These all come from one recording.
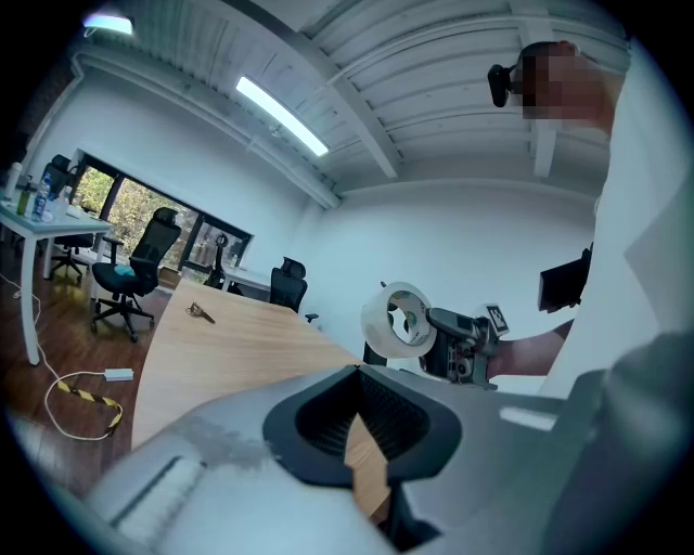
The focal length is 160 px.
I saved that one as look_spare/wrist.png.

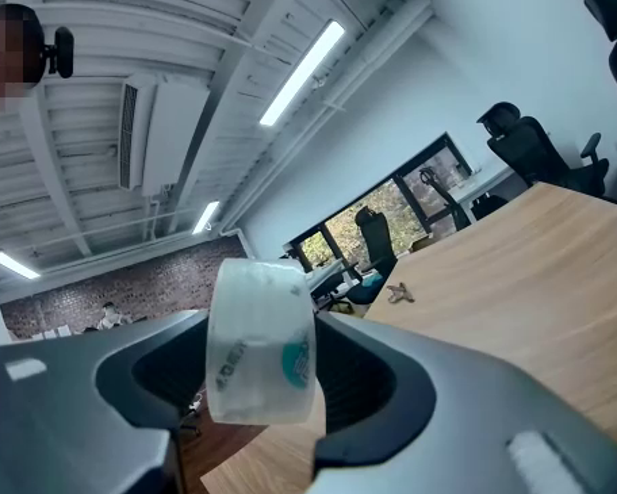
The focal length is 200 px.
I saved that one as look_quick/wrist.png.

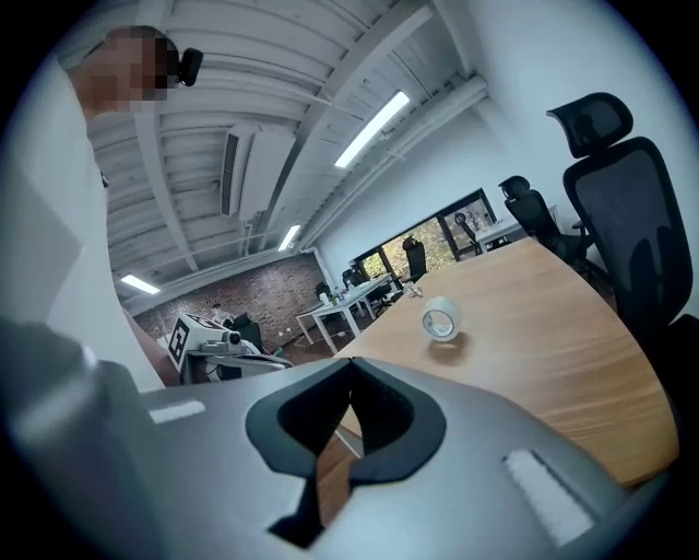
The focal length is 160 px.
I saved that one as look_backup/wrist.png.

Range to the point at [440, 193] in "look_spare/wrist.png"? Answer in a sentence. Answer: The camera is 1.55 meters from the point at [440, 193] in "look_spare/wrist.png".
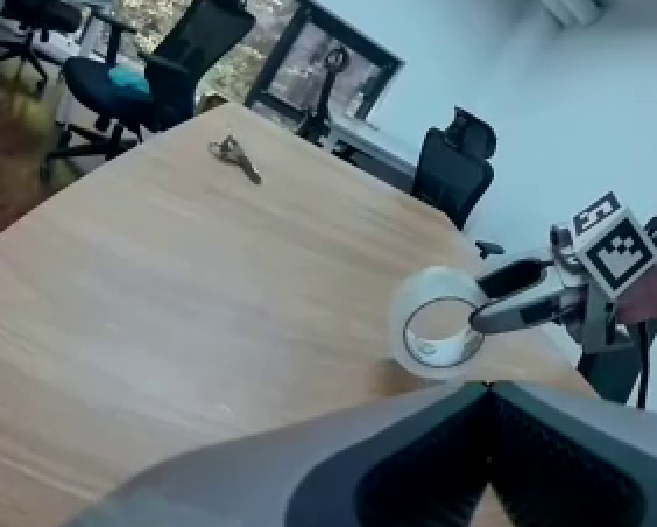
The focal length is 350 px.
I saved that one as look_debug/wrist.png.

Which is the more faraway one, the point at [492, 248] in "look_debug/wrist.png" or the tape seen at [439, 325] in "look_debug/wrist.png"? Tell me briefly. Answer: The point at [492, 248] in "look_debug/wrist.png", by depth.
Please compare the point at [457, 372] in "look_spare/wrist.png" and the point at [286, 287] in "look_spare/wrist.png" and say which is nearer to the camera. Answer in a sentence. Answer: It looks like the point at [457, 372] in "look_spare/wrist.png" is nearer.
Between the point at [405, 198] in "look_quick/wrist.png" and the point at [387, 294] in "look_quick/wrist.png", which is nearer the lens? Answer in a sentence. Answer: The point at [387, 294] in "look_quick/wrist.png" is nearer.
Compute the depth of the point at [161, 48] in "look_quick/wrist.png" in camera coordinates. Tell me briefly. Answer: Roughly 0.86 meters from the viewpoint.
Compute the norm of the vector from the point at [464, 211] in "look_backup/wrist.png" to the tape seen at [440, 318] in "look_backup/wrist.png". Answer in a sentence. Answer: My estimate is 2.81 meters.
